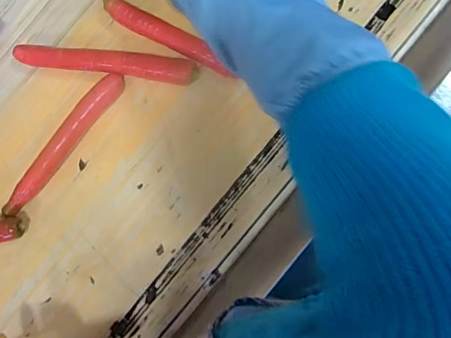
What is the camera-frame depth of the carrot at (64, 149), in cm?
55.4
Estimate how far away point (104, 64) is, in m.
0.541
